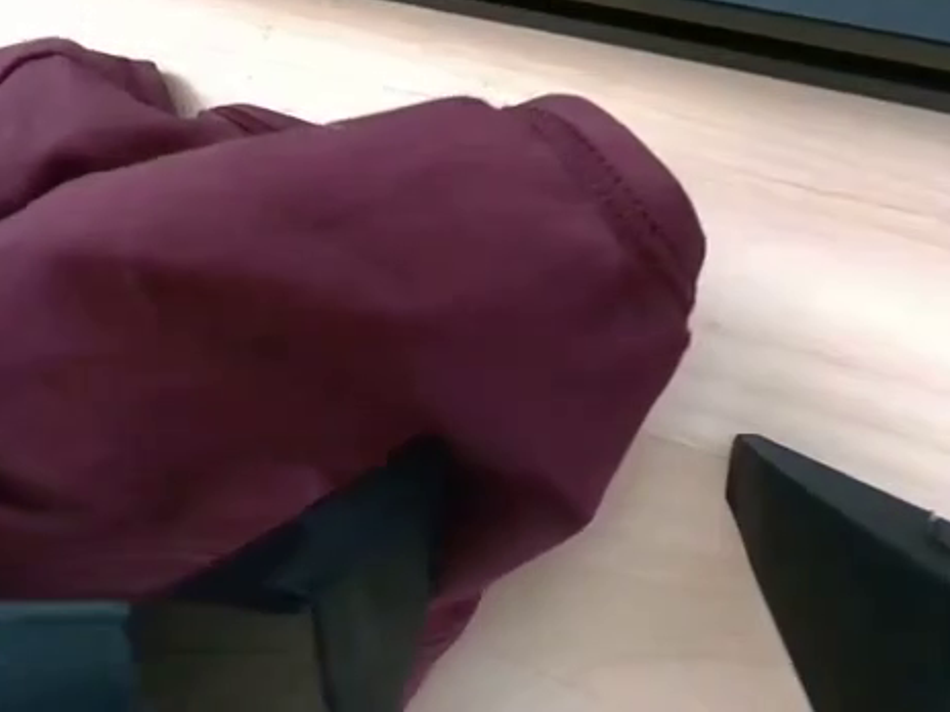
Input: To point the jaws dead-on at the maroon cloth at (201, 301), how much should they move horizontally and vertically in the end effector's frame?
[a] 5.8 centimeters to the left, 2.7 centimeters up
[b] 5.8 centimeters to the right, 2.7 centimeters up
[c] 5.8 centimeters to the left, 2.7 centimeters down
[d] 5.8 centimeters to the right, 2.7 centimeters down
Output: a
Input: So how far away from us is the maroon cloth in this picture?
[a] 1.8 centimeters
[b] 5.6 centimeters
[c] 9.9 centimeters
[d] 3.2 centimeters
Output: c
